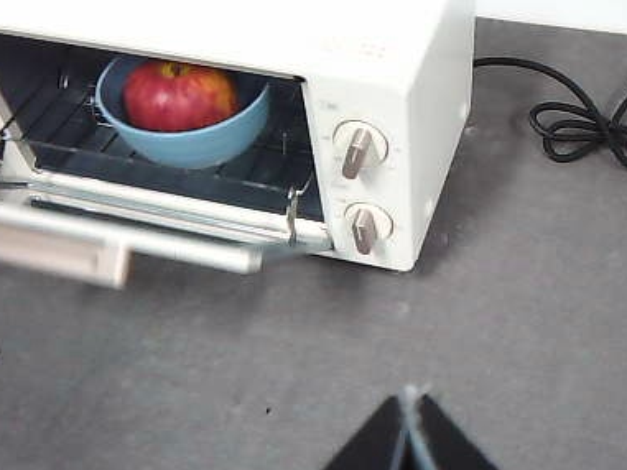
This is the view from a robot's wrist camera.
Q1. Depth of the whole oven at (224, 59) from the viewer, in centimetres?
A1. 47.1 cm.

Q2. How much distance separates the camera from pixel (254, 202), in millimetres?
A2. 579 mm.

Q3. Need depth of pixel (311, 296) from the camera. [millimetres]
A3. 595 mm.

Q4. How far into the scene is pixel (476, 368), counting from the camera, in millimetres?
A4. 533 mm.

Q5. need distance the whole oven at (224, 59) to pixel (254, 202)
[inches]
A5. 5.4 in.

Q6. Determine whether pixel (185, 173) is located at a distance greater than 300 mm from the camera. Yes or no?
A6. Yes.

